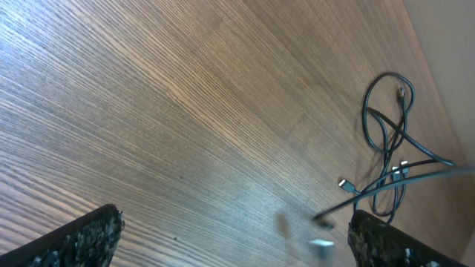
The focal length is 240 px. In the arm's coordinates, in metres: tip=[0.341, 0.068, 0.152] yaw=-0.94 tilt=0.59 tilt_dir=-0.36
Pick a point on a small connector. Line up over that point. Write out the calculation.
Small connector: pixel (345, 185)
Spot straight below the gripper: (155, 145)
Gap right in the picture ≈ 0.310 m
Gap up in the picture ≈ -0.095 m
Picture right, in the arm's axes = (cos(yaw), sin(yaw)) = (cos(-0.94), sin(-0.94)) = (0.590, -0.808)
Picture up, in the arm's axes = (-sin(yaw), cos(yaw)) = (0.808, 0.590)
Move = gap right × picture right + gap up × picture up = 0.310 × (0.590, -0.808) + (-0.095) × (0.808, 0.590) = (0.106, -0.307) m
New position = tip + move = (0.341, 0.068) + (0.106, -0.307) = (0.447, -0.239) m
Length of the move = √(0.106² + (-0.307)²) = 0.325 m
Already lined up (within 0.02 m)? 0.325 ≥ 0.02, so no
